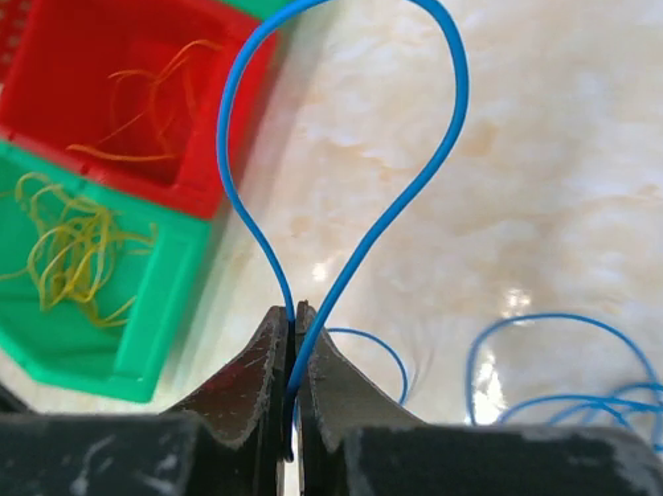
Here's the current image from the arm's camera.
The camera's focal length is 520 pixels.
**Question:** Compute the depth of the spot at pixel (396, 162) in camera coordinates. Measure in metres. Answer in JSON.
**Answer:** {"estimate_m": 0.286}

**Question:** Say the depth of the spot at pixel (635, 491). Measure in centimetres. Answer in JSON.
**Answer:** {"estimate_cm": 3.2}

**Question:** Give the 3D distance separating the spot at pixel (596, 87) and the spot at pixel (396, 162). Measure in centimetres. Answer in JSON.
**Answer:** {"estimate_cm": 10.0}

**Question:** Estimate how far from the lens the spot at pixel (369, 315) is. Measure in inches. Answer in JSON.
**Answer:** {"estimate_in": 11.1}

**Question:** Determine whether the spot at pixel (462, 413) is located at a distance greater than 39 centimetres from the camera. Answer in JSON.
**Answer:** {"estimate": false}

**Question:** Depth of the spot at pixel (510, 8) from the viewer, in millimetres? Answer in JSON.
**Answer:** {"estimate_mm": 266}

